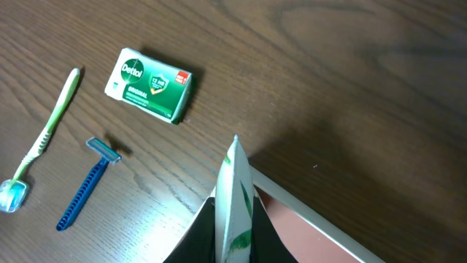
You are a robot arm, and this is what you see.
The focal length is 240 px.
Operator: To guard the green toothbrush @ (13,187) against a sideways collision with the blue razor @ (111,157), on which side of the green toothbrush @ (13,187) should a bumper go, right or left?
Robot: right
Operator: Suppose the green toothbrush @ (13,187) leans over sideways onto the blue razor @ (111,157). Which side of the green toothbrush @ (13,187) should be propped, right or left, camera's view?
Robot: right
